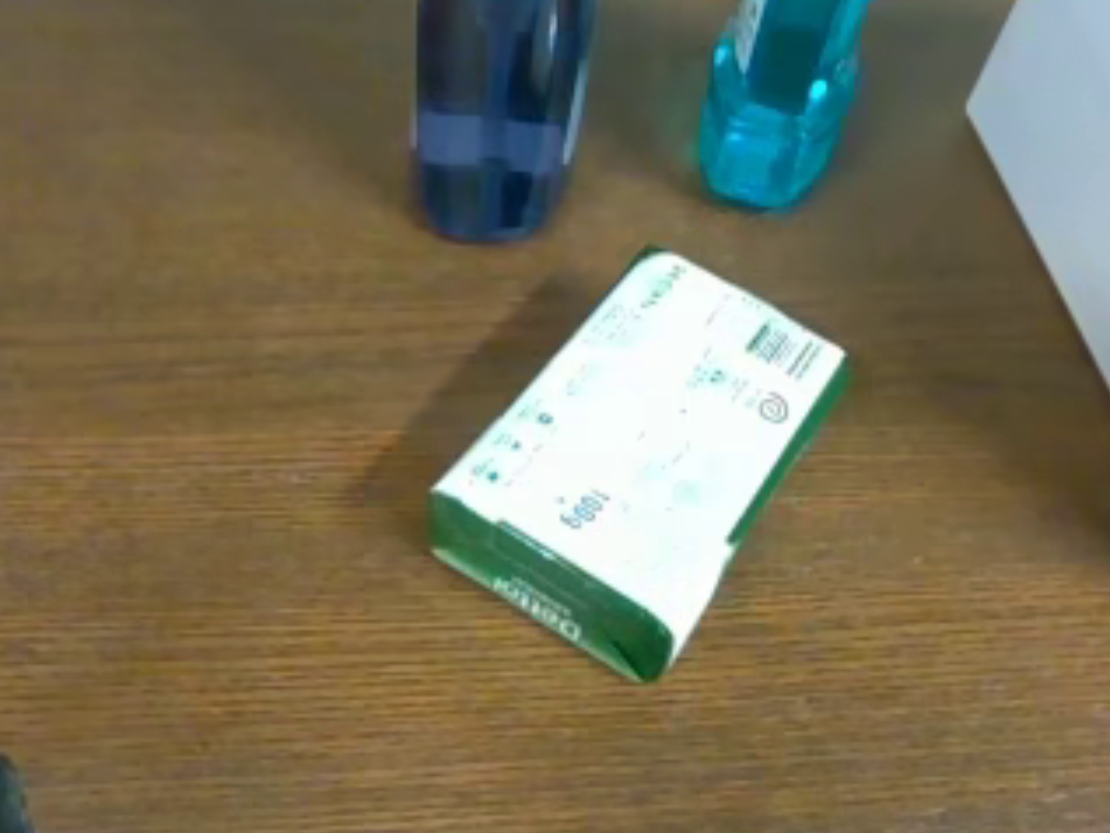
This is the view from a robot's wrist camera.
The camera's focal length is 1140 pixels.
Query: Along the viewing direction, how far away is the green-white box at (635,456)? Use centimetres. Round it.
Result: 23 cm
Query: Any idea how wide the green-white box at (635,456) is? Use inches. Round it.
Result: 2 in
